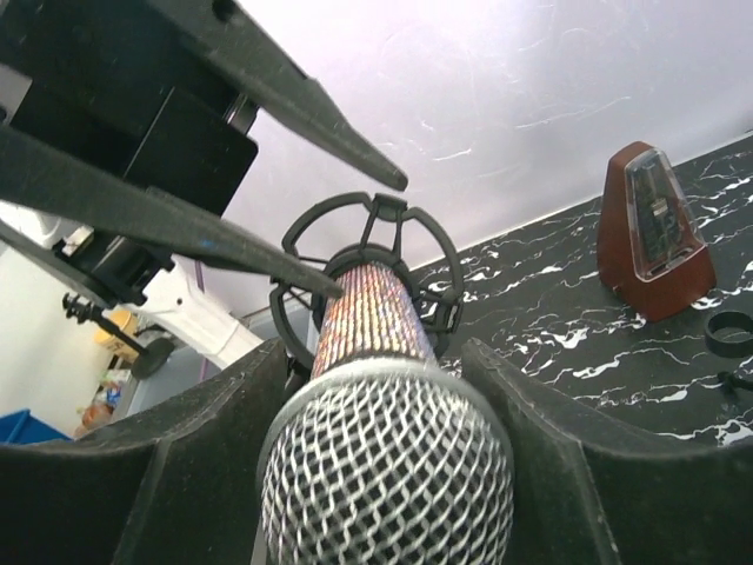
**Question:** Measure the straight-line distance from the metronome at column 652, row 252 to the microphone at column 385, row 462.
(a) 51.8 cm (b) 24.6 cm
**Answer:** (a) 51.8 cm

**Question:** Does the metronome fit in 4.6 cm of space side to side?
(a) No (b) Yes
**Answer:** (a) No

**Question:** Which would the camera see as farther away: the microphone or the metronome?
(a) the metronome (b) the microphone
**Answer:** (a) the metronome

